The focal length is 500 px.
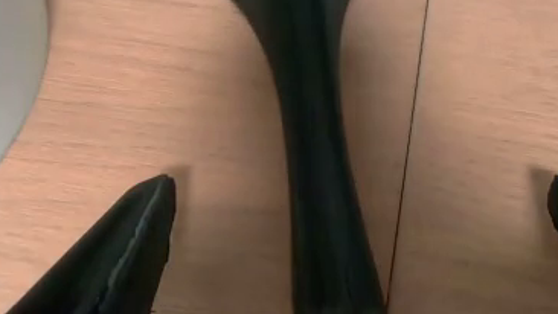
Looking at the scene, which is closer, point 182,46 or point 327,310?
point 327,310

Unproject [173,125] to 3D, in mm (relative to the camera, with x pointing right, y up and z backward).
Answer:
(-34, 10, -168)

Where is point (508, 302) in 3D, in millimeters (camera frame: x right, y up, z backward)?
(66, -42, -134)

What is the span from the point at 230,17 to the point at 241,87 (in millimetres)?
28

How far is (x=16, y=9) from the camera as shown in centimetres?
17.0

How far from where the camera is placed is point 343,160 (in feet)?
0.48

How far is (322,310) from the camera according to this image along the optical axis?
12.7 centimetres

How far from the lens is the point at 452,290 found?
13.8 centimetres

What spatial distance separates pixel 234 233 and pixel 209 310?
0.02 m

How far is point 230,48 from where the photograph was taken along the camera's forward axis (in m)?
0.18

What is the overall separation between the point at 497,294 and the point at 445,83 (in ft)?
0.23

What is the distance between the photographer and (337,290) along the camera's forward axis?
5.07 inches

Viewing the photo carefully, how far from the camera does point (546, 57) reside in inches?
6.35

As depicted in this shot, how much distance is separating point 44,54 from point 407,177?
0.13 metres

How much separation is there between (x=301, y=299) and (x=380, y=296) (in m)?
0.02

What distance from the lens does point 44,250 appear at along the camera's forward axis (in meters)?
0.16

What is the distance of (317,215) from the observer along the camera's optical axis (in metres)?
0.14

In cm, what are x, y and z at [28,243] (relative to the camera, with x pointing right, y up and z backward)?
(-7.7, -2.7, -16.0)

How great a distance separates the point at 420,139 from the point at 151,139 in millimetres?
86
